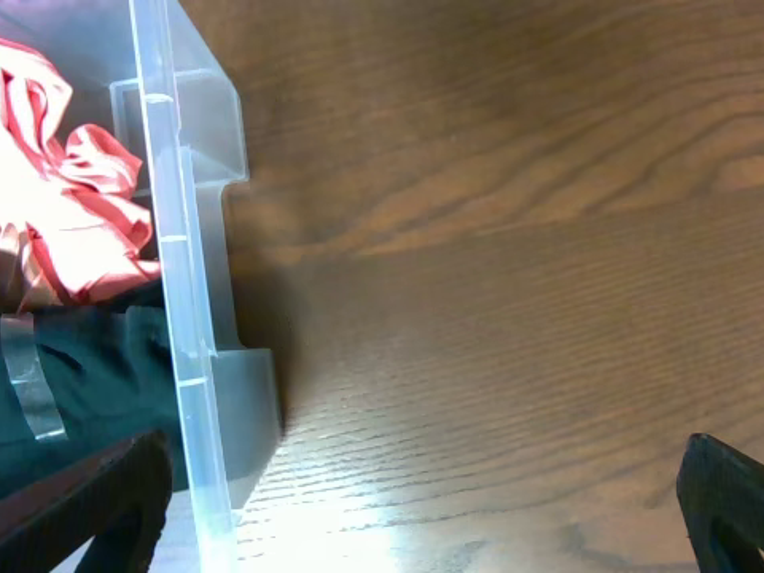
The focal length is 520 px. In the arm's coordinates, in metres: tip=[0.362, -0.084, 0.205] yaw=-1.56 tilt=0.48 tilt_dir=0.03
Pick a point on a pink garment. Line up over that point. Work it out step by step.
Pink garment: at (31, 209)
Where the gripper would land: (428, 362)
Error right in the image ≈ -0.197 m
Error up in the image ≈ 0.079 m
Image right, in the arm's axes = (cos(yaw), sin(yaw)) = (cos(-1.56), sin(-1.56)) = (0.011, -1.000)
Image up, in the arm's axes = (-sin(yaw), cos(yaw)) = (1.000, 0.011)
Move = error right · image right + error up · image up = -0.197 · (0.011, -1.000) + 0.079 · (1.000, 0.011) = (0.077, 0.198) m
Goal = tip + move = (0.362, -0.084) + (0.077, 0.198) = (0.439, 0.114) m
Length of the move = √(0.077² + 0.198²) = 0.212 m
Lined up before the move (within 0.02 m)? 0.212 ≥ 0.02, so no
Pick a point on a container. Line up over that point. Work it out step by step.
Container: at (164, 110)
Where the gripper would land: (428, 362)
Error right in the image ≈ -0.096 m
Error up in the image ≈ 0.102 m
Image right, in the arm's axes = (cos(yaw), sin(yaw)) = (cos(-1.56), sin(-1.56)) = (0.011, -1.000)
Image up, in the arm's axes = (-sin(yaw), cos(yaw)) = (1.000, 0.011)
Move = error right · image right + error up · image up = -0.096 · (0.011, -1.000) + 0.102 · (1.000, 0.011) = (0.101, 0.097) m
Goal = tip + move = (0.362, -0.084) + (0.101, 0.097) = (0.463, 0.013) m
Length of the move = √(0.101² + 0.097²) = 0.140 m
Lined up before the move (within 0.02 m)? 0.140 ≥ 0.02, so no
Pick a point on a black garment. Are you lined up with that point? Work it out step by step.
Black garment: at (101, 343)
Where the gripper would land: (428, 362)
Error right in the image ≈ -0.149 m
Error up in the image ≈ 0.015 m
Image right, in the arm's axes = (cos(yaw), sin(yaw)) = (cos(-1.56), sin(-1.56)) = (0.011, -1.000)
Image up, in the arm's axes = (-sin(yaw), cos(yaw)) = (1.000, 0.011)
Move = error right · image right + error up · image up = -0.149 · (0.011, -1.000) + 0.015 · (1.000, 0.011) = (0.013, 0.149) m
Goal = tip + move = (0.362, -0.084) + (0.013, 0.149) = (0.375, 0.065) m
Length of the move = √(0.013² + 0.149²) = 0.150 m
Lined up (within 0.02 m)? 0.150 ≥ 0.02, so no
